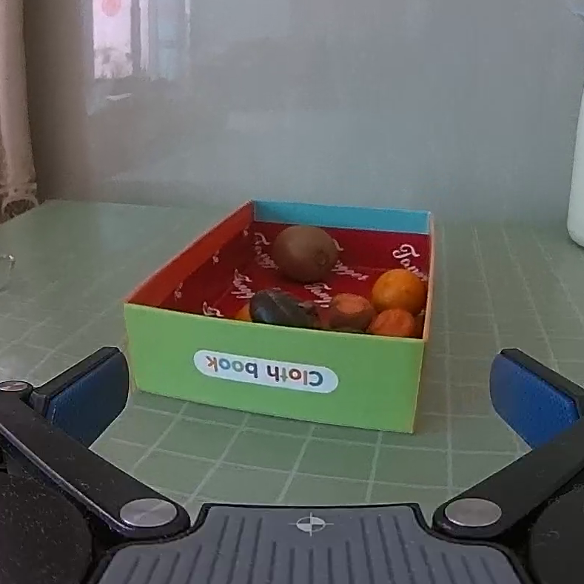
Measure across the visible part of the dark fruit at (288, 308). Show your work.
Real size ≈ 3.7 cm
Edges: (249, 304), (315, 312)
Apparent size = √((315 - 249)² + (312 - 304)²) = 66 px
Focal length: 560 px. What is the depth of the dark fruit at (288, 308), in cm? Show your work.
Distance from the camera = focal length × real size / apparent size = 560 × 3.7 / 66 = 31.4 cm
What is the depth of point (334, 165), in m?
0.673
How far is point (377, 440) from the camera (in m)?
0.267
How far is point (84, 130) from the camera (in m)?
0.742
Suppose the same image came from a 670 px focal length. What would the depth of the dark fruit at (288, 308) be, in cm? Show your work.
Distance from the camera = focal length × real size / apparent size = 670 × 3.7 / 66 = 37.6 cm
